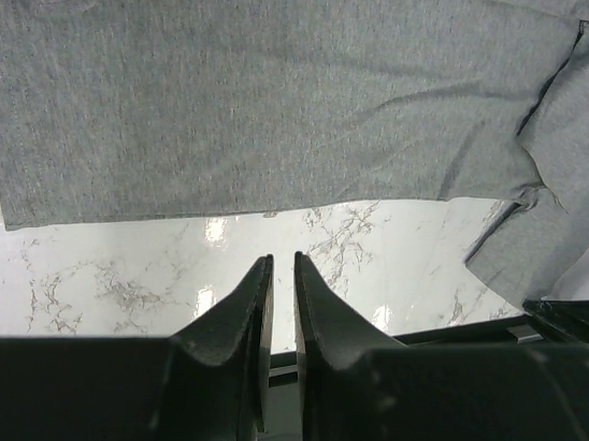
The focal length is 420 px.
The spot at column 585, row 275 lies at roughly 53.2cm from the camera.
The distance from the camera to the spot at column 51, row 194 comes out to 22.7cm.
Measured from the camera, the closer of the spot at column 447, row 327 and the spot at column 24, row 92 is the spot at column 24, row 92.
